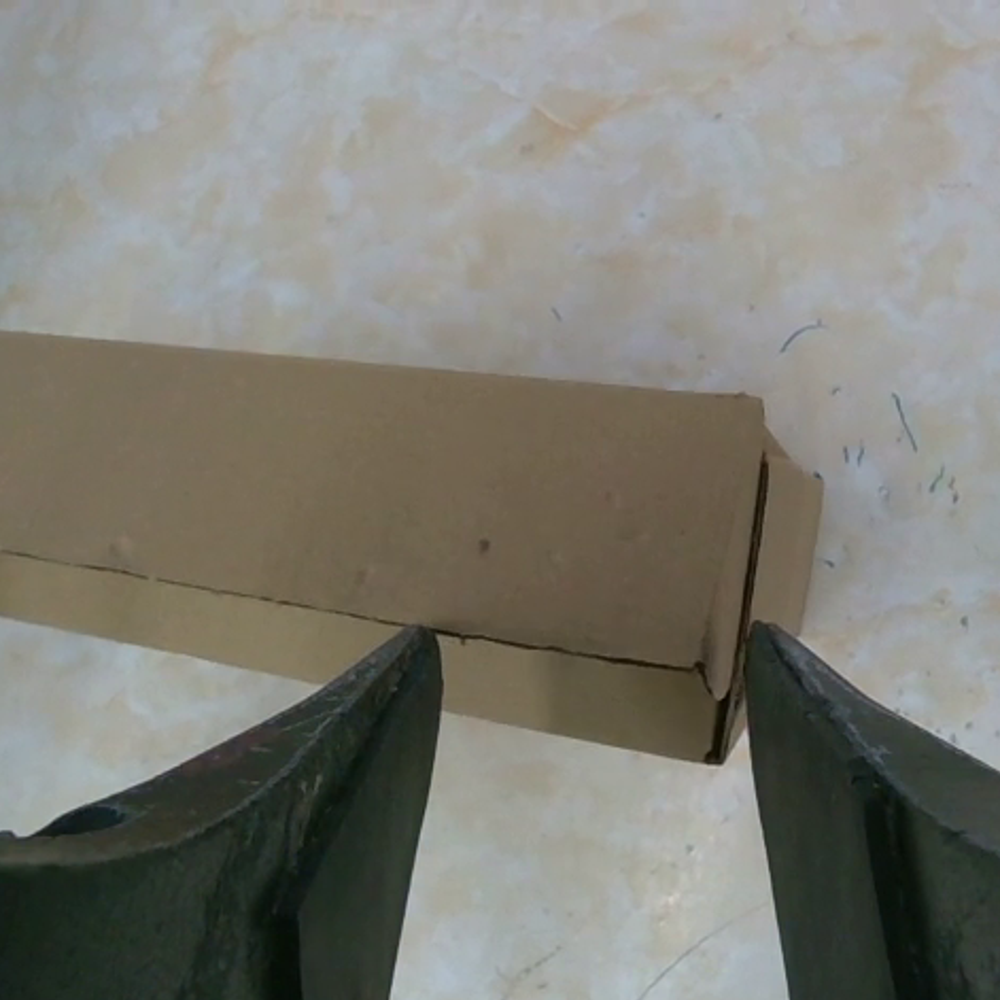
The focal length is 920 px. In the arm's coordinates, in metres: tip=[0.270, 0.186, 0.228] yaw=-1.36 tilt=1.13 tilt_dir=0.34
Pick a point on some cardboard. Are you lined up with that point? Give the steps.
Cardboard: pixel (230, 508)
Spot straight below the gripper: (596, 644)
Gap right in the picture ≈ -0.081 m
Gap up in the picture ≈ 0.030 m
Picture right, in the arm's axes = (cos(yaw), sin(yaw)) = (cos(-1.36), sin(-1.36)) = (0.209, -0.978)
Picture up, in the arm's axes = (-sin(yaw), cos(yaw)) = (0.978, 0.209)
Move = gap right × picture right + gap up × picture up = -0.081 × (0.209, -0.978) + 0.030 × (0.978, 0.209) = (0.012, 0.085) m
Goal = tip + move = (0.270, 0.186) + (0.012, 0.085) = (0.282, 0.271) m
Distance to move = √(0.012² + 0.085²) = 0.086 m
Lined up (within 0.02 m)? 0.086 ≥ 0.02, so no
